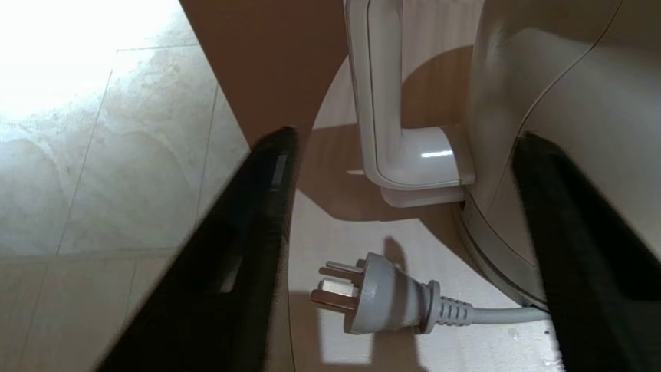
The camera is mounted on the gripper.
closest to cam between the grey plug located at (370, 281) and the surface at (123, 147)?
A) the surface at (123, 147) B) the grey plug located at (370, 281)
B
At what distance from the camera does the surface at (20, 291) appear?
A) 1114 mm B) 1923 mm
A
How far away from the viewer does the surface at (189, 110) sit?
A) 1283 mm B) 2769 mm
A
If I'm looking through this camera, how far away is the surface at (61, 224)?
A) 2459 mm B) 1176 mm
B
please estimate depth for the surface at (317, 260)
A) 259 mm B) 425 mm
A
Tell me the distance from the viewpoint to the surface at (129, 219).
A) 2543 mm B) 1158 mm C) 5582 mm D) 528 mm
B
